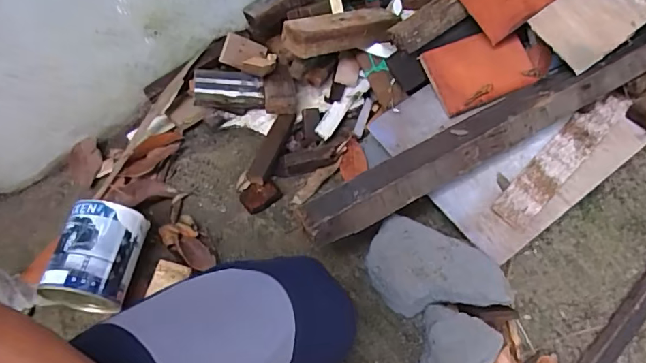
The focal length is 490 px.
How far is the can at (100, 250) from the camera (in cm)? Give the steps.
Edges: (111, 201), (73, 309)
True size ≈ 16.0 cm
Size in pixels = √((111 - 73)² + (309 - 201)²) = 114 px
Depth = focal length · true size / size in pixels = 490 · 16.0 / 114 = 68.8 cm
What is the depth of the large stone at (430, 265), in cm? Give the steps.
Edges: (370, 244), (511, 305)
True size ≈ 21.3 cm
Size in pixels = √((511 - 370)² + (305 - 244)²) = 154 px
Depth = focal length · true size / size in pixels = 490 · 21.3 / 154 = 67.8 cm
